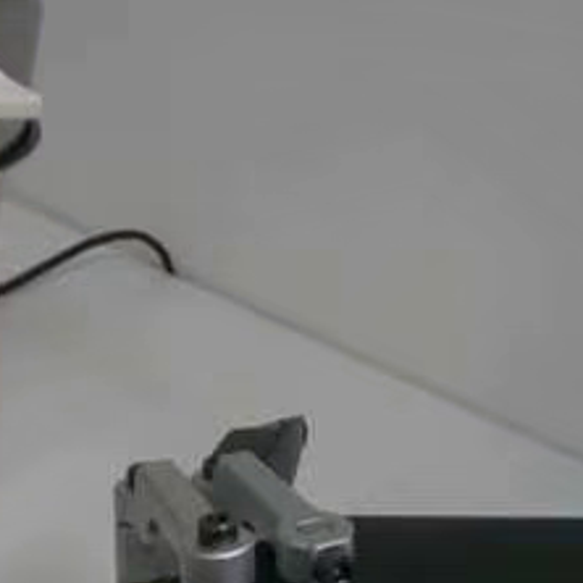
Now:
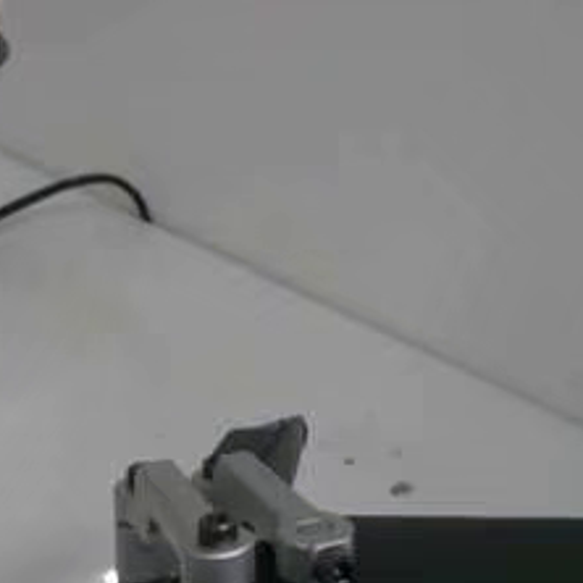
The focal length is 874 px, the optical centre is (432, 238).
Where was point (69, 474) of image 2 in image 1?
[109, 549]
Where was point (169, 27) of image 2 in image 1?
[189, 81]
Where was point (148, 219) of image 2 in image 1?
[173, 272]
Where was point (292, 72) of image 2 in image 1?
[312, 123]
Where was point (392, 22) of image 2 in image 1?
[410, 73]
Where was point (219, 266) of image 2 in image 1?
[245, 317]
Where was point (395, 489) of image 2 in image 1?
hidden
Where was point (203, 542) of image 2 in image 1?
on the gripper
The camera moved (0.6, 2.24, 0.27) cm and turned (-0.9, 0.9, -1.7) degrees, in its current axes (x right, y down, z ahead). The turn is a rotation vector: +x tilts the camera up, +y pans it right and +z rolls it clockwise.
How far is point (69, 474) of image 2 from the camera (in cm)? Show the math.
In image 1: (109, 549)
Lens distortion: small
Corrected for the turn = (109, 549) rotated by (0.9, -0.9, 1.7) degrees = (86, 526)
Parallax in y = 526 - 474 = 52 px
Pixels from centre = 526 - 238 = 288 px
Depth = (focal length * move down - pixels from centre * move ahead) / parallax = (874 * 2.24 - 288 * 0.27) / 52 = (1957.76 - 77.76) / 52 = 1880 / 52 = 36.2 cm
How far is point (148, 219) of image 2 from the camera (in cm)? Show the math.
In image 1: (173, 272)
Lens distortion: small
Corrected for the turn = (173, 272) rotated by (0.9, -0.9, 1.7) degrees = (157, 250)
Parallax in y = 250 - 219 = 31 px
Pixels from centre = 250 - 238 = 12 px
Depth = (focal length * move down - pixels from centre * move ahead) / parallax = (874 * 2.24 - 12 * 0.27) / 31 = (1957.76 - 3.24) / 31 = 1954.52 / 31 = 63.0 cm
